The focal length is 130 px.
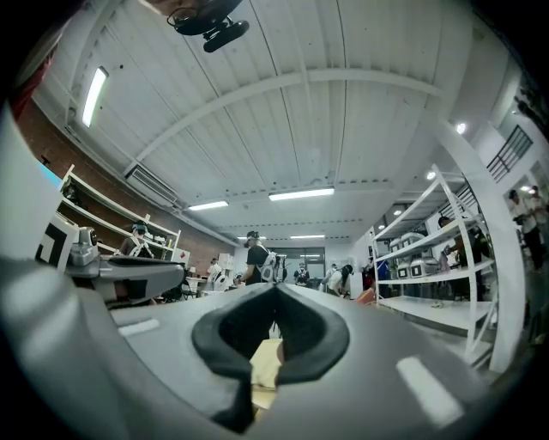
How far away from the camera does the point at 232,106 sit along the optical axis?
1.276 meters

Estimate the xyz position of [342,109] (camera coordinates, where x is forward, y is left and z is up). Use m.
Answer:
(1.195, -0.813, 1.344)

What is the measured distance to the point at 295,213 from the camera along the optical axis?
367.5 cm

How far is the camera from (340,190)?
2.401 metres

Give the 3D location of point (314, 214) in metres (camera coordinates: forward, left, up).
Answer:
(3.629, -1.098, 0.140)

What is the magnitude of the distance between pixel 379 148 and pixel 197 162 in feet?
10.406

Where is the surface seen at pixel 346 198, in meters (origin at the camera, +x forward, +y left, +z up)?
(2.825, -1.656, 0.482)

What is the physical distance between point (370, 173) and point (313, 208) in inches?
63.65

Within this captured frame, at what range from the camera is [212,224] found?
16.219 ft

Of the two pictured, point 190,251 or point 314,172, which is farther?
point 190,251

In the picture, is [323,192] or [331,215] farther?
[331,215]

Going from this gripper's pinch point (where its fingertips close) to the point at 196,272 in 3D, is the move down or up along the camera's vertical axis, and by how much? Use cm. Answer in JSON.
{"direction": "down", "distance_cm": 188.6}

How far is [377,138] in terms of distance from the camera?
143.2cm

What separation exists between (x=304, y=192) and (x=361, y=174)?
46.77 inches

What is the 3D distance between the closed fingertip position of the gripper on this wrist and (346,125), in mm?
2056

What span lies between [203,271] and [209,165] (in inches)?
158.02

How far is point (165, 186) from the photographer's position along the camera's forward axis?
8.631ft

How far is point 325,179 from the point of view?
2.367 m

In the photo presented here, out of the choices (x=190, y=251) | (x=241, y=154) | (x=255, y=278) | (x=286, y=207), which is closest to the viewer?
(x=255, y=278)

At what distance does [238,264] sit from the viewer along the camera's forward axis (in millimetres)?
5250

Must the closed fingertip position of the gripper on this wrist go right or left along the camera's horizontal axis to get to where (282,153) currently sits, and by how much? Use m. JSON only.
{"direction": "right", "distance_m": 0.108}

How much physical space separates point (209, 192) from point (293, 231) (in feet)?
10.728

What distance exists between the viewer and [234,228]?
5005mm

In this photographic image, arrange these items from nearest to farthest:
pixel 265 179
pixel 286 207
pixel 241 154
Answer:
pixel 241 154 < pixel 265 179 < pixel 286 207

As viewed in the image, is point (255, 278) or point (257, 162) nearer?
point (255, 278)

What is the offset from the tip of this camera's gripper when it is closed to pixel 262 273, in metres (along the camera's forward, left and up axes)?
(1.428, 0.171, -0.626)

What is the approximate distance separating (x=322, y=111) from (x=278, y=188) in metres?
1.714
